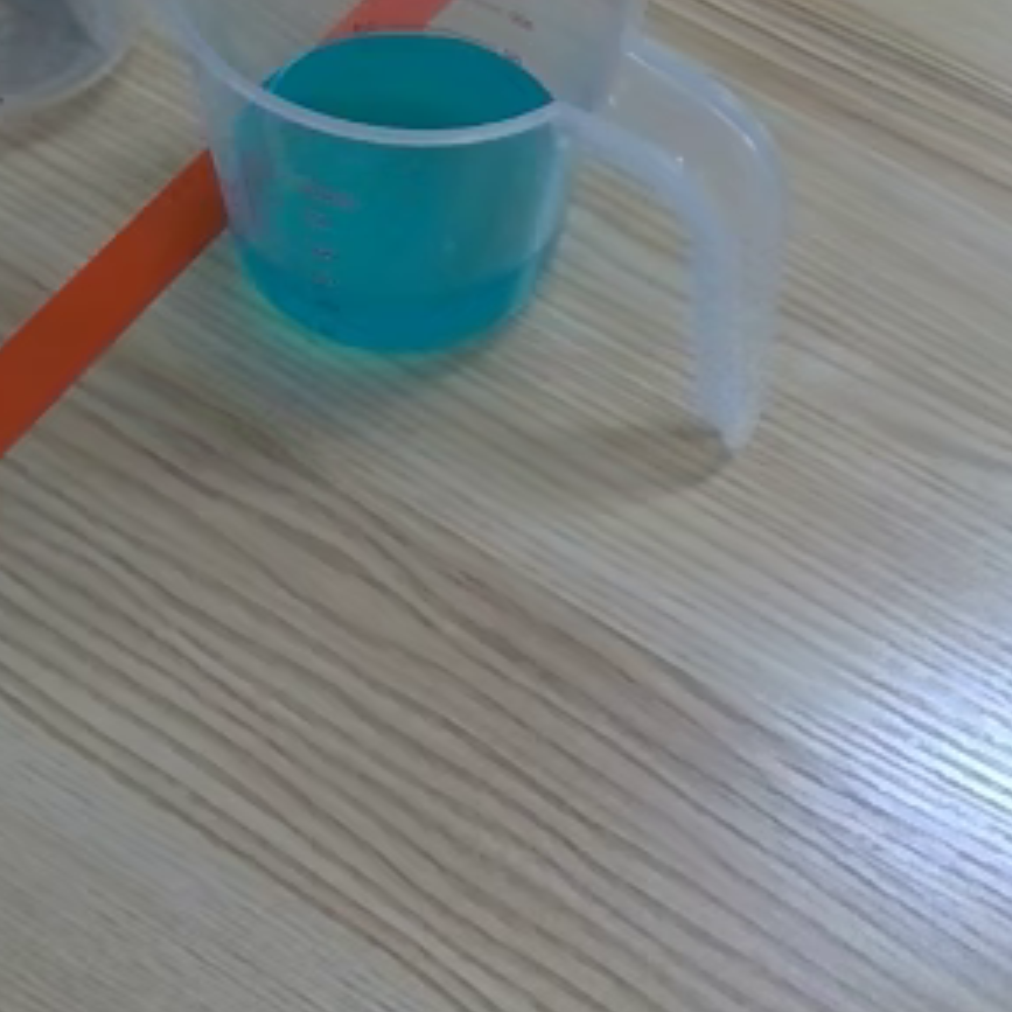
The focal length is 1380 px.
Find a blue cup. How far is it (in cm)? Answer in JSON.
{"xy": [407, 89], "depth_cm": 32.6}
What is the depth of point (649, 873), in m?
0.276
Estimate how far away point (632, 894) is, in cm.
27.4
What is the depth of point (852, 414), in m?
0.333
